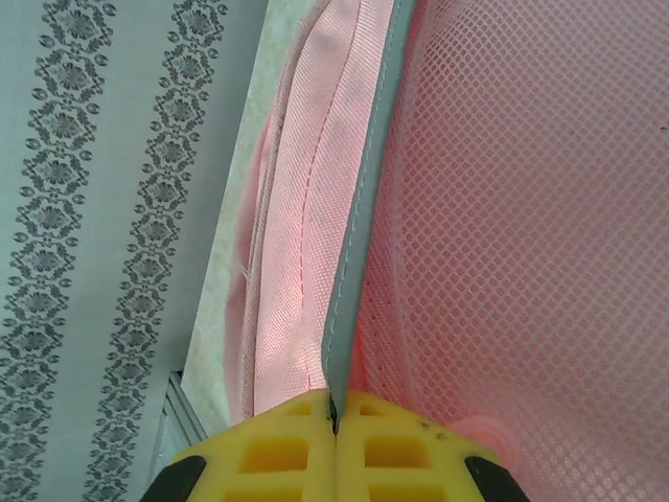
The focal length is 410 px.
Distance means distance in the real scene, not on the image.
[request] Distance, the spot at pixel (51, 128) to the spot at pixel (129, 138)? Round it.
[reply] 9 centimetres
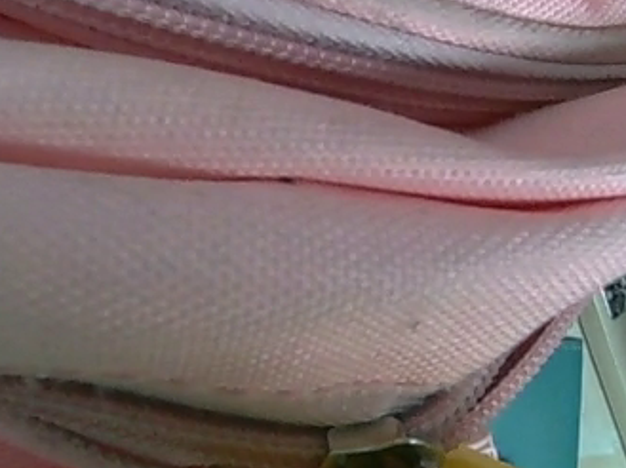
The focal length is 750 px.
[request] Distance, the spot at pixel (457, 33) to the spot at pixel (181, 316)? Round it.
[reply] 5 centimetres
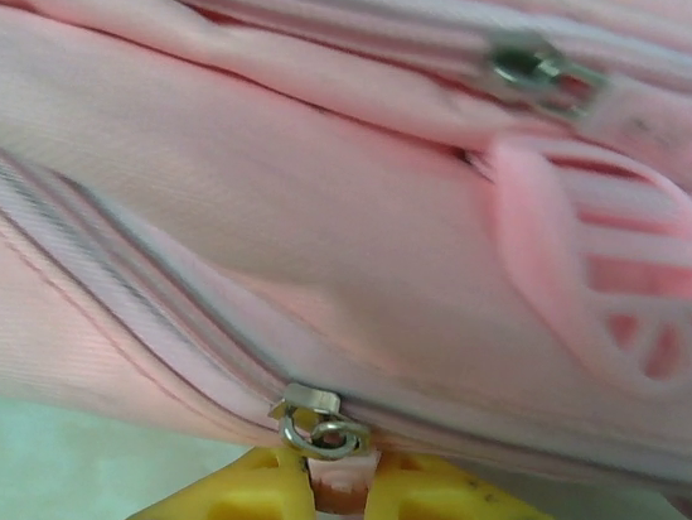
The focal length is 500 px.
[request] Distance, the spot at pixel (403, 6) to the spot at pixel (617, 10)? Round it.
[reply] 3 centimetres
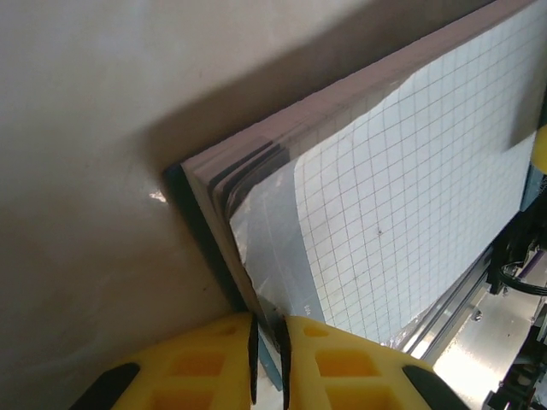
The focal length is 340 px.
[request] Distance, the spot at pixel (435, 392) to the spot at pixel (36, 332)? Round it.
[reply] 7 centimetres
